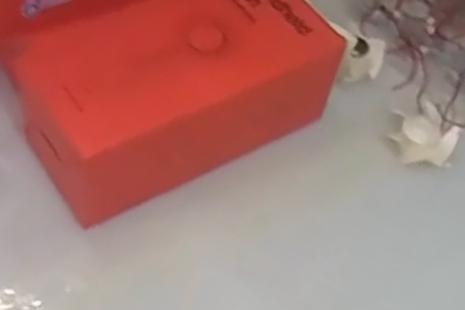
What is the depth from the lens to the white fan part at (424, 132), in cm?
51.3
